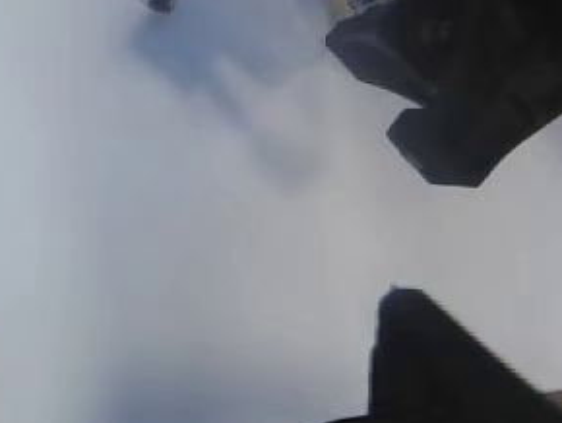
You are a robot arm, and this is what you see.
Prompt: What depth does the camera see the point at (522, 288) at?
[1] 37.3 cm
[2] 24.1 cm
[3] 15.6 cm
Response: 1

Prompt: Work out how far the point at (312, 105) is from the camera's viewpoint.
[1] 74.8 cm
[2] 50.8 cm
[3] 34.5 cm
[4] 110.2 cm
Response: 3

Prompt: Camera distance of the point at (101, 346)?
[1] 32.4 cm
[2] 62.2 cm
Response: 1

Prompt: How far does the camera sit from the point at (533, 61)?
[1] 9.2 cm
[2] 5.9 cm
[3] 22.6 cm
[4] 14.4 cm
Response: 3

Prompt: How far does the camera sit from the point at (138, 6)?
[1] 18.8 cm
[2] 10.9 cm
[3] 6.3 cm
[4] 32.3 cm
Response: 4

